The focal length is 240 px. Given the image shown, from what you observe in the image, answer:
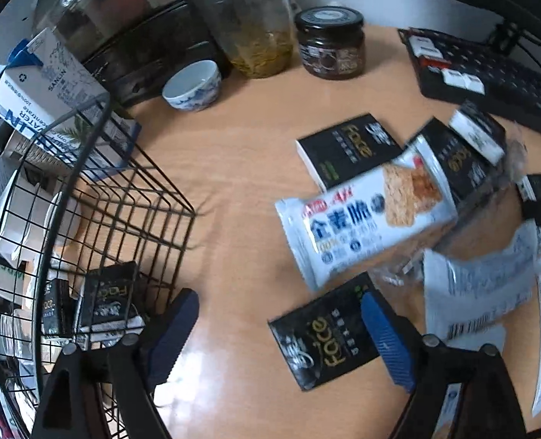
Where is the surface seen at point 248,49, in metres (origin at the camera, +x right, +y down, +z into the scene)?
(-0.023, -0.164, 0.184)

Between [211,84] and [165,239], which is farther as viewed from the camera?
[211,84]

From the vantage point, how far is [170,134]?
0.739 ft

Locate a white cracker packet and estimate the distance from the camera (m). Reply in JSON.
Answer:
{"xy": [365, 215], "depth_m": 0.119}

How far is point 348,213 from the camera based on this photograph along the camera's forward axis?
0.399 feet

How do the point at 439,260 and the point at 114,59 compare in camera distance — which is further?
the point at 114,59

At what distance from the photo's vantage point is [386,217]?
0.116 m

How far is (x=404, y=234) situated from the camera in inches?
4.45

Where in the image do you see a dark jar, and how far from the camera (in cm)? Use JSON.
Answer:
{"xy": [329, 43], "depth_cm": 15.4}

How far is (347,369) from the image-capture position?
98mm

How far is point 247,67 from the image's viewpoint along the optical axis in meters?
0.205

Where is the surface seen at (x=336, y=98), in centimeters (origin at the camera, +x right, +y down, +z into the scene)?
(5.8, -10.8, 18.5)

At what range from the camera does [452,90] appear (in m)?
0.143

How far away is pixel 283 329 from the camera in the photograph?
114 mm

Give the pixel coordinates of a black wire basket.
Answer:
(90, 210)

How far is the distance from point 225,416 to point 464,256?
0.197 metres

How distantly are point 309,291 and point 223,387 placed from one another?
9.0 cm

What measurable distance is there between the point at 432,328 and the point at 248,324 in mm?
112

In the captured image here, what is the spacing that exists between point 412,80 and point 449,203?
0.147 m

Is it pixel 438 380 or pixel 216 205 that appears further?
pixel 216 205
